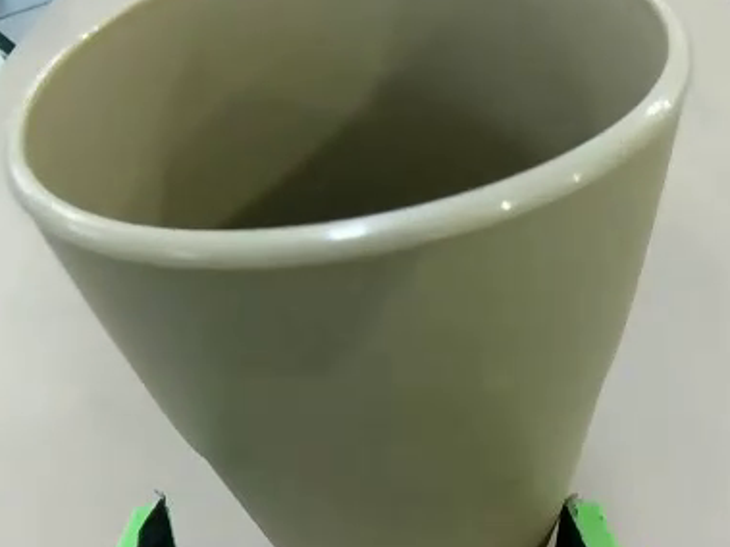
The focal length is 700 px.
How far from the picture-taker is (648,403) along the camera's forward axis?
0.218 m

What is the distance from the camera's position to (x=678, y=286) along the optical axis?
25.3cm

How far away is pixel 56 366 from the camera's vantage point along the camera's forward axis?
0.270 metres

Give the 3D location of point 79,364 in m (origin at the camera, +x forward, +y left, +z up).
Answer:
(0.267, 0.116, -0.036)

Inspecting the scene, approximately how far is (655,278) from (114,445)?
21.4cm

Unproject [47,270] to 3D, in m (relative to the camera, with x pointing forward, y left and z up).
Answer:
(0.316, 0.154, 0.003)

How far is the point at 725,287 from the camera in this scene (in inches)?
9.78

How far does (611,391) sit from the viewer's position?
0.223 m

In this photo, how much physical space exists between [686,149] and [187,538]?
0.920 ft

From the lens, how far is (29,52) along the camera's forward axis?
54.9 centimetres

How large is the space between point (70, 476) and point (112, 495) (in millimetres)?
21

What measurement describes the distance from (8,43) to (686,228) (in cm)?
87.7

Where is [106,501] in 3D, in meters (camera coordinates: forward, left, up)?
(0.220, 0.089, -0.077)

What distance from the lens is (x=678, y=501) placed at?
19.1 centimetres

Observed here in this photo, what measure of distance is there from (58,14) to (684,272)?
0.611m

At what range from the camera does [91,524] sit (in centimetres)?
21.4

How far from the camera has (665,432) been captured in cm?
20.9
